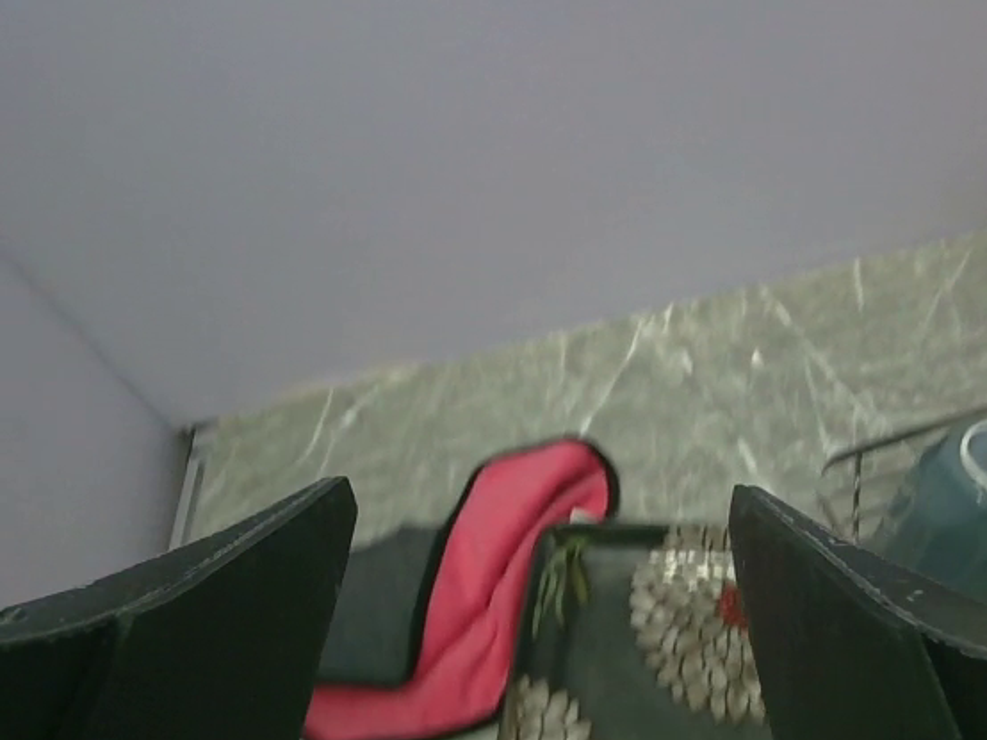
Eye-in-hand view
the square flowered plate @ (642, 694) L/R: right
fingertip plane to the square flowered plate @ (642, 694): 6 cm
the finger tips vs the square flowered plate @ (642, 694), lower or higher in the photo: higher
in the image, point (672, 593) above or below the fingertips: below
